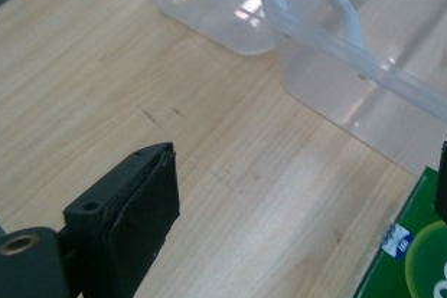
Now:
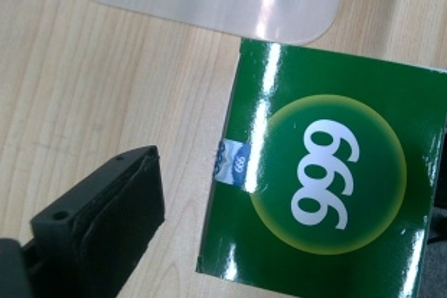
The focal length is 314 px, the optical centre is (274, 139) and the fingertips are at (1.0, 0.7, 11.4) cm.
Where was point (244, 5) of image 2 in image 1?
[398, 134]
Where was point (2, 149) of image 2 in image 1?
[182, 162]
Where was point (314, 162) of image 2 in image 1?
out of view
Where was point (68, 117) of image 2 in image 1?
[238, 160]
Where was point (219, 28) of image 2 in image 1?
[372, 144]
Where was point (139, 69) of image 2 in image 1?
[302, 149]
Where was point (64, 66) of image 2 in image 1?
[250, 126]
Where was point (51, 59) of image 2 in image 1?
[244, 118]
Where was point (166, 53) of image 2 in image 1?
[326, 147]
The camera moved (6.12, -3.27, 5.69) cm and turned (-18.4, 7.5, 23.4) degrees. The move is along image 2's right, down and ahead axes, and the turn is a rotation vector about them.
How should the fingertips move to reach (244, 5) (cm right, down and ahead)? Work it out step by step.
In image 1: (398, 134)
Lens distortion: small
Without the rotation = (398, 134) rotated by (18.4, -7.5, -23.4) degrees = (328, -10)
Disparity in x = 328 - 244 = 84 px
Pixels from centre = 328 - 274 = 54 px
Depth = (focal length * move right - pixels from centre * move ahead) / disparity = (314 * 6.12 - 54 * 5.69) / 84 = (1921.68 - 307.26) / 84 = 1614.42 / 84 = 19.2 cm
Right of the camera = (x - centre x) * depth / focal length = (244 - 274) * 19.2 / 314 = -1.8 cm
Down from the camera = (y - centre y) * depth / focal length = (5 - 139) * 19.2 / 314 = -8.2 cm
From the fingertips = (right, down, depth) - fingertips = (-1.8, -8.2, 19.2) - (1.0, 0.7, 11.4) = (-2.8, -8.9, 7.8) cm
Between the fingers? no
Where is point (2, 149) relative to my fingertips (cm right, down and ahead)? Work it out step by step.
In image 1: (182, 162)
Lens distortion: small
Without the rotation = (182, 162) rotated by (18.4, -7.5, -23.4) degrees = (132, 107)
Disparity in x = 132 - 2 = 130 px
Pixels from centre = 132 - 274 = -142 px
Depth = (focal length * move right - pixels from centre * move ahead) / disparity = (314 * 6.12 - (-142) * 5.69) / 130 = (1921.68 - (-807.98)) / 130 = 2729.66 / 130 = 21.0 cm
Right of the camera ≈ -18.4 cm
Down from the camera ≈ 0.6 cm
From the fingertips = (right, down, depth) - fingertips = (-18.4, 0.6, 21.0) - (1.0, 0.7, 11.4) = (-19.4, -0.1, 9.6) cm
Between the fingers? no
